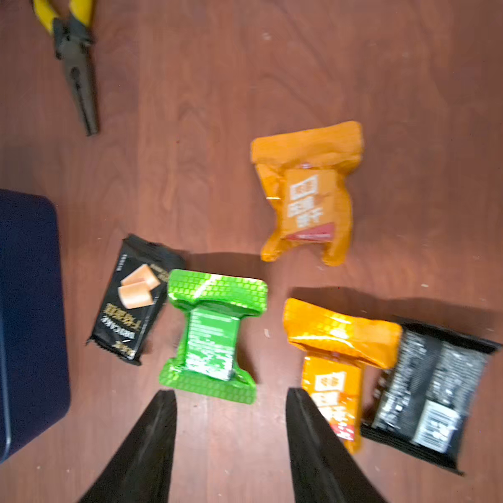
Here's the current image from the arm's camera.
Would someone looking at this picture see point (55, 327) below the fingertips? No
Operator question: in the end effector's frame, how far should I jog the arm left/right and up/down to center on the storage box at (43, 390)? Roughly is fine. Left 15 cm, down 10 cm
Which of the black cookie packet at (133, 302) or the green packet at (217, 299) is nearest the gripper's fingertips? The green packet
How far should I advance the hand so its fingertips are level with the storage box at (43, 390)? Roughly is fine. Approx. 8 cm
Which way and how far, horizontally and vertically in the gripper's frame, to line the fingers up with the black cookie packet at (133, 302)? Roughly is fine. Left 8 cm, down 4 cm
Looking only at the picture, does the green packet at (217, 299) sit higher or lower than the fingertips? Higher
